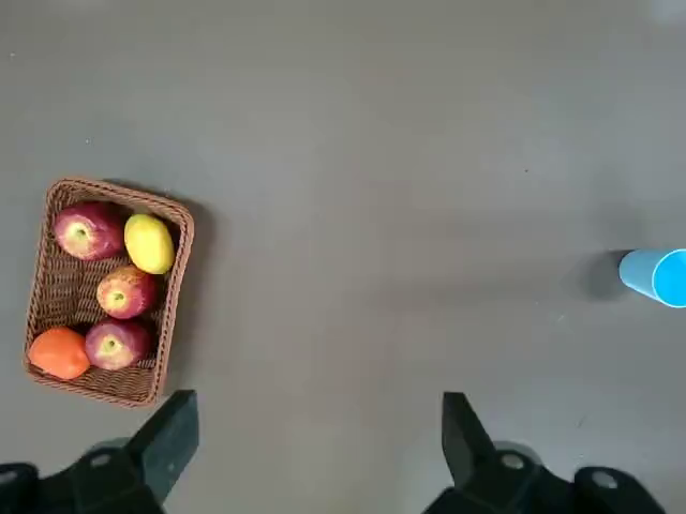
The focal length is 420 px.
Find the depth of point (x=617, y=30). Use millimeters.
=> 562 millimeters, roughly.
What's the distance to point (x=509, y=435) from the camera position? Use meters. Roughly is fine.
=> Estimated at 0.65 meters.
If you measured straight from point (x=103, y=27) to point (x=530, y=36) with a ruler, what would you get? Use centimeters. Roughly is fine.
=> I get 58 centimeters.
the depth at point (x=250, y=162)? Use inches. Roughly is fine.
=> It's about 23 inches away.
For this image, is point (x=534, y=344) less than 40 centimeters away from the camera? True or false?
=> False
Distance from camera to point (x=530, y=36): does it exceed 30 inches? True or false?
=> False
